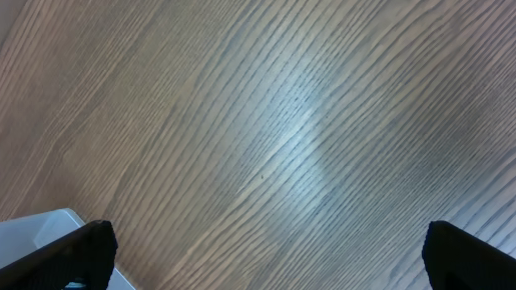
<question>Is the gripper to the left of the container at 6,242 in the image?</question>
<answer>No.</answer>
